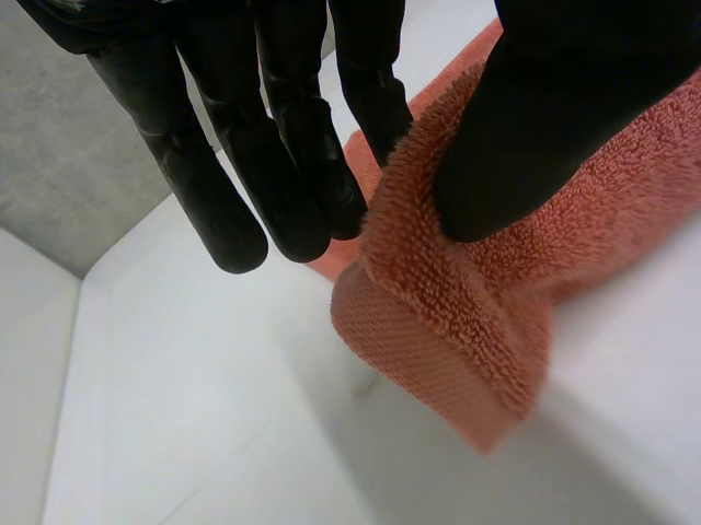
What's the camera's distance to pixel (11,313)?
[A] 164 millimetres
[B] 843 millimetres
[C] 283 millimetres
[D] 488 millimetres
D

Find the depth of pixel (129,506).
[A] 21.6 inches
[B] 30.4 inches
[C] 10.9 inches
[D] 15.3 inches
C

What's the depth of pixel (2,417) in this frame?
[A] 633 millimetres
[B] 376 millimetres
B

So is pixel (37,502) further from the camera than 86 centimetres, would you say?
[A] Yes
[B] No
B

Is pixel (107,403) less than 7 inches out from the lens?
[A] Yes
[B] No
B

